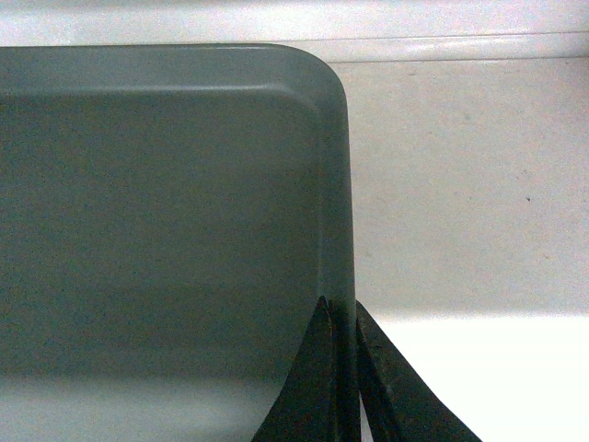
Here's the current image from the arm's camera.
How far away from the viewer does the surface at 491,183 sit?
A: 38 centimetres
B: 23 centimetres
B: 23 centimetres

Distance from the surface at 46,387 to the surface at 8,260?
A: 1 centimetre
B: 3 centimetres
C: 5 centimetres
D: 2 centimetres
C: 5 centimetres

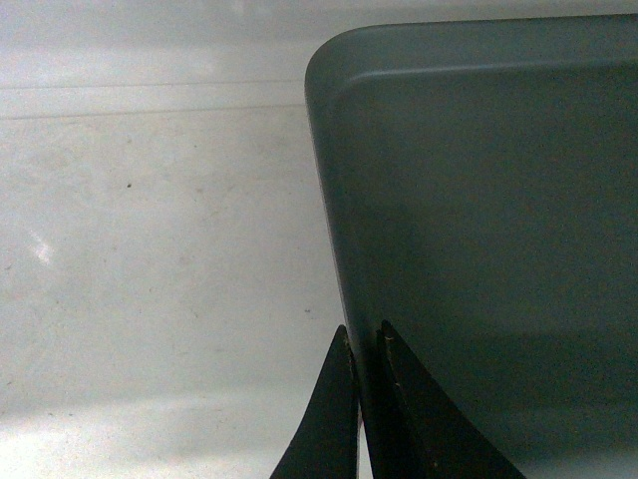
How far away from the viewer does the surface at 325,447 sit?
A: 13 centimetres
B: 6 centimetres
B: 6 centimetres

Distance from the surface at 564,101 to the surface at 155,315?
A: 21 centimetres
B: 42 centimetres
A: 21 centimetres

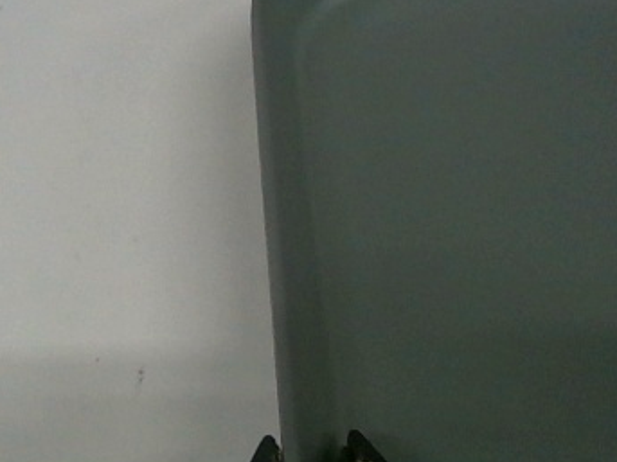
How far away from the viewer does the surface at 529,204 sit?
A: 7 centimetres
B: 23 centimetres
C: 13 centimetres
C: 13 centimetres

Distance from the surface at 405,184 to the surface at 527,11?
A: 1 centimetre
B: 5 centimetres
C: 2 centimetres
B: 5 centimetres

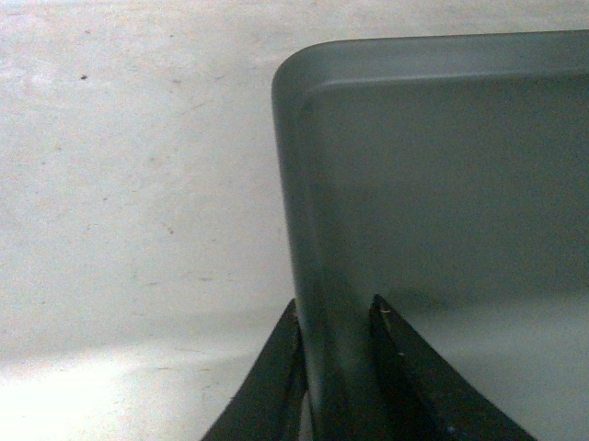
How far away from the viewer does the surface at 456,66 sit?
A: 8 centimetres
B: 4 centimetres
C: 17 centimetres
C: 17 centimetres

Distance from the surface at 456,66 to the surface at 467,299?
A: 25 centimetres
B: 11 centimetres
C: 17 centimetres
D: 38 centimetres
B: 11 centimetres

